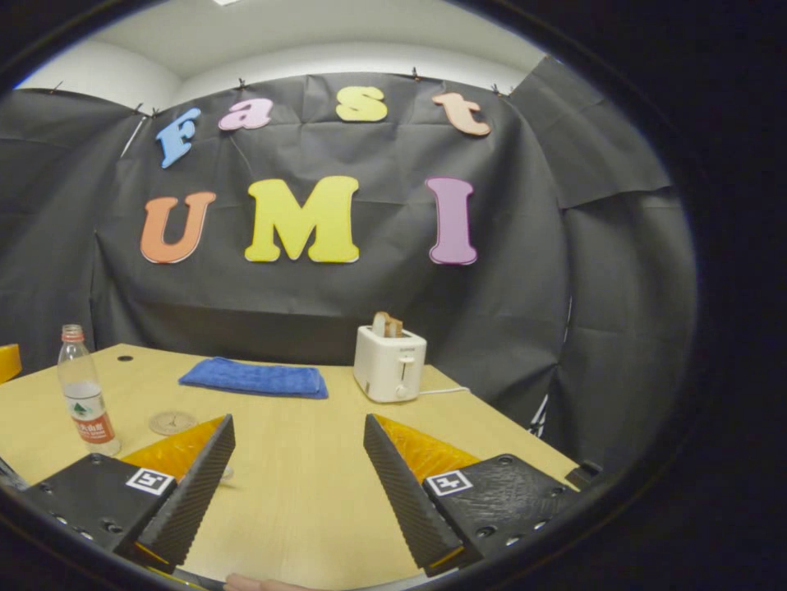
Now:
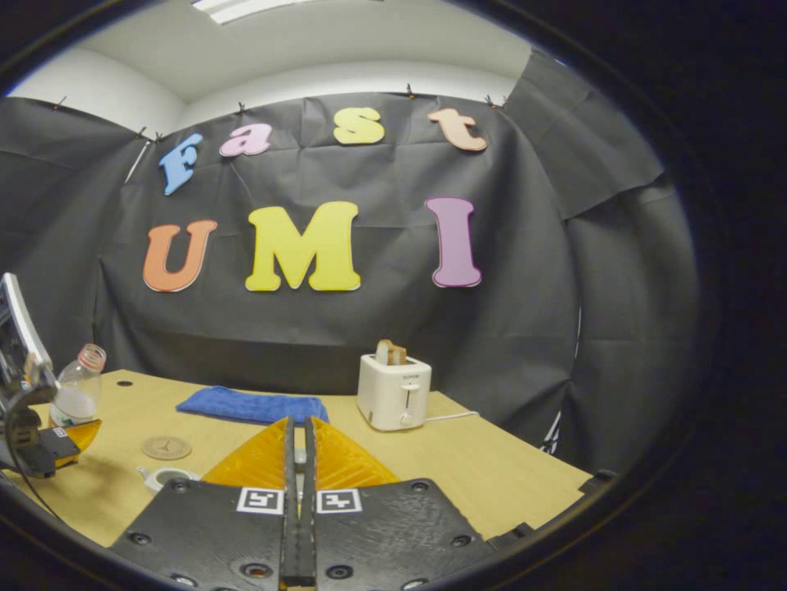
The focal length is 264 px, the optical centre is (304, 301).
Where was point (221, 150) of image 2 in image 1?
[220, 123]
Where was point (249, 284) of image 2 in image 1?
[248, 255]
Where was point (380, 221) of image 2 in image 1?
[380, 196]
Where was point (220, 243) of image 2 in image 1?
[219, 215]
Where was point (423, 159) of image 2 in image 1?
[425, 139]
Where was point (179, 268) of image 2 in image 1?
[177, 239]
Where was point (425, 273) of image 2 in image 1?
[422, 249]
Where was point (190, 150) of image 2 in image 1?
[188, 124]
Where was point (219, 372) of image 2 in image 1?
[218, 343]
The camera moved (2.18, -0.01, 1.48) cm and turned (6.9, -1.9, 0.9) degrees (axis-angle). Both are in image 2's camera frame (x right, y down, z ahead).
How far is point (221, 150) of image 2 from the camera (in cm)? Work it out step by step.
Match in image 1: (220, 123)
Lens distortion: too large to triangulate
Estimated depth: about 100.5 cm
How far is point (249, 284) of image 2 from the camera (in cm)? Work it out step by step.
Match in image 1: (248, 255)
Lens distortion: small
With the camera's turn undone = (248, 255) rotated by (-6.9, 1.9, -0.9) degrees = (257, 288)
Disparity in x = 257 - 249 = 8 px, too small to triangulate
Estimated depth: about 85.0 cm
